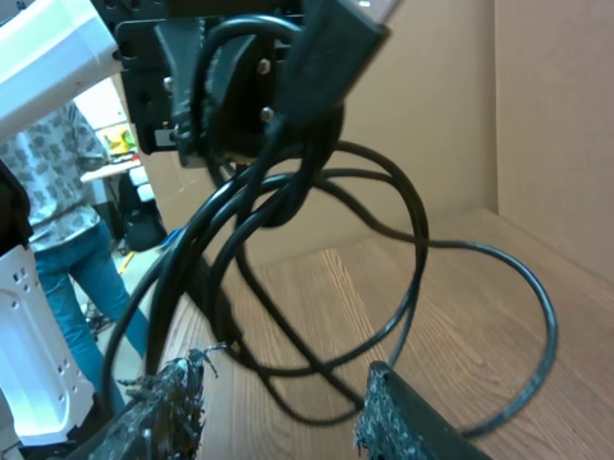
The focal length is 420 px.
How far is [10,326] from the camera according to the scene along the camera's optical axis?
1.127ft

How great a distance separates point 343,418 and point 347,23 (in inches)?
21.72

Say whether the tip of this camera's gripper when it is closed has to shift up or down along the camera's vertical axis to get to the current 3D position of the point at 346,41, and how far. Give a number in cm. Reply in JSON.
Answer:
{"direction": "up", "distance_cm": 7.4}

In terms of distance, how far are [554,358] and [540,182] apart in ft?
1.19

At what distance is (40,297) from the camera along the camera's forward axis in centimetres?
37.1

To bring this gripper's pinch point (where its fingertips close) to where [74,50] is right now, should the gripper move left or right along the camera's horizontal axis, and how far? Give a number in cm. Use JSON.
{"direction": "left", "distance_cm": 14.1}

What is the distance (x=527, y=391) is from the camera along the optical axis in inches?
20.69

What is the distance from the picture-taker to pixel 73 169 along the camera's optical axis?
1.36 metres

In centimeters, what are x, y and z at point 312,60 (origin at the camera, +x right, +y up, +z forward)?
(0.1, 3.7, 9.0)

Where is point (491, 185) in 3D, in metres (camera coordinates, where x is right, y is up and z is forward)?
(0.428, 0.103, 0.980)

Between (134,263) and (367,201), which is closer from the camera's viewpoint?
(367,201)

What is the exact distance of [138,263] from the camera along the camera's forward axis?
3.12m

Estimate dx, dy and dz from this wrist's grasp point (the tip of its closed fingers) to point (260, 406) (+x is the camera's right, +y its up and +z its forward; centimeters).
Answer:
(-6.4, -22.3, 50.4)

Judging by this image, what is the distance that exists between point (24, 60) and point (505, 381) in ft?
2.00

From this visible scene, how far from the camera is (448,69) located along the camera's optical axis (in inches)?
33.56

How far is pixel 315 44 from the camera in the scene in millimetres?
88

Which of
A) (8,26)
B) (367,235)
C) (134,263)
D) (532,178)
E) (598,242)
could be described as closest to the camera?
(8,26)

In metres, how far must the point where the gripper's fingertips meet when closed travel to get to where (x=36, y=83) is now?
0.27

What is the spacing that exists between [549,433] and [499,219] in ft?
1.86

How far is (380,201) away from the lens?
0.98 metres

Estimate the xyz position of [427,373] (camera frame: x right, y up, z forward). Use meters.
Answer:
(0.169, -0.202, 0.589)

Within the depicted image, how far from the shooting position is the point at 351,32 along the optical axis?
0.09m

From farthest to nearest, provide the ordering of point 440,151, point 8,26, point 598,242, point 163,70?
point 440,151 → point 598,242 → point 8,26 → point 163,70

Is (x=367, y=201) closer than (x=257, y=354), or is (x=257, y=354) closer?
(x=257, y=354)

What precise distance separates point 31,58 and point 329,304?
63.6 cm

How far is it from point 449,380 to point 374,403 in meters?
0.54
